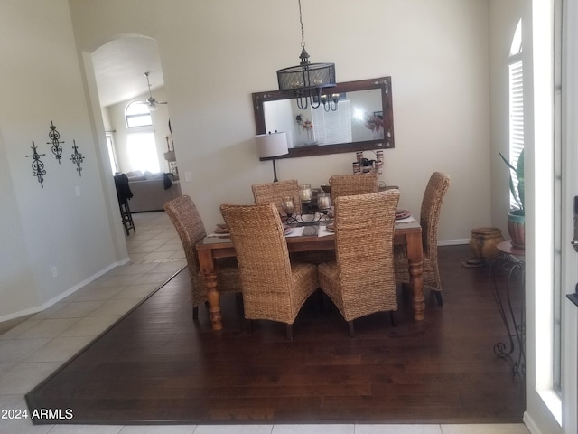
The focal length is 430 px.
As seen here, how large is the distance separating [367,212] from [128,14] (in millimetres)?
3958

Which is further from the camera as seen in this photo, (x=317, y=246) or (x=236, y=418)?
(x=317, y=246)

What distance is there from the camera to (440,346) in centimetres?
276

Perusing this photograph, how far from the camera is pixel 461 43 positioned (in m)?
4.55

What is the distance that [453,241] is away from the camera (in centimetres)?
500

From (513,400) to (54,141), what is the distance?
470 cm

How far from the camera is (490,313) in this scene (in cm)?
315

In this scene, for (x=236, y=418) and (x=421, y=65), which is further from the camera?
(x=421, y=65)

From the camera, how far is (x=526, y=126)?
1.71 metres

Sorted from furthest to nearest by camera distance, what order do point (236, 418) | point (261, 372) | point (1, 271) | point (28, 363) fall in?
1. point (1, 271)
2. point (28, 363)
3. point (261, 372)
4. point (236, 418)

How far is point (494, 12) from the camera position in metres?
4.27

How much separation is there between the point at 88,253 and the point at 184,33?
2782 millimetres

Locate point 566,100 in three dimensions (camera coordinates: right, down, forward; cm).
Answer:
(97, -40, 150)

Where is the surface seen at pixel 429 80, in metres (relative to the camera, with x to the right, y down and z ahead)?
(1.52, -1.47, 4.66)

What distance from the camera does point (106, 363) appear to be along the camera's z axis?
3.04 m

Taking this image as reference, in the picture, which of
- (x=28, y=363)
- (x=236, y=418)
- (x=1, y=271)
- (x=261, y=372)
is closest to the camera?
(x=236, y=418)

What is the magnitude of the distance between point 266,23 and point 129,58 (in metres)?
4.12

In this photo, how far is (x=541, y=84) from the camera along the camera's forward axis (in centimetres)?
162

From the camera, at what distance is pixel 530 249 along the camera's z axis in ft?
5.81

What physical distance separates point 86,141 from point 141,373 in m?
3.35

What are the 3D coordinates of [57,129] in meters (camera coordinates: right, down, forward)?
(-2.51, -0.95, 4.67)

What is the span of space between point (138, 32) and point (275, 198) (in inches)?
103
